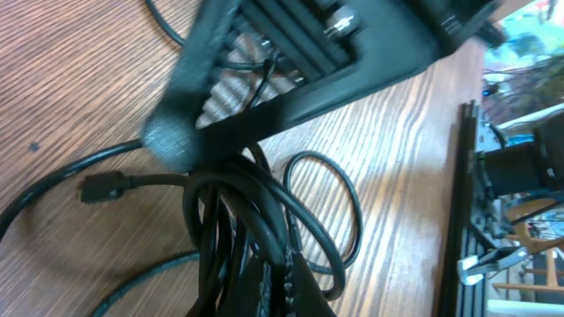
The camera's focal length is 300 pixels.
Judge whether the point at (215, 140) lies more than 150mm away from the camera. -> No
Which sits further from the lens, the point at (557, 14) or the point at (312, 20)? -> point at (557, 14)
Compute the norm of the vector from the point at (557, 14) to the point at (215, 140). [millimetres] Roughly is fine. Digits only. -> 2483
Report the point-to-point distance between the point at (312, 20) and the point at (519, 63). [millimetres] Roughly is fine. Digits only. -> 2563
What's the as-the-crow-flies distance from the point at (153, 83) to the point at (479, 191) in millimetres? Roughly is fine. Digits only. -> 395
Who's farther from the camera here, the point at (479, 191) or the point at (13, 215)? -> point at (479, 191)
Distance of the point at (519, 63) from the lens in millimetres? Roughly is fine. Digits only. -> 2006
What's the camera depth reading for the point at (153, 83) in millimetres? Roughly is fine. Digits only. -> 206
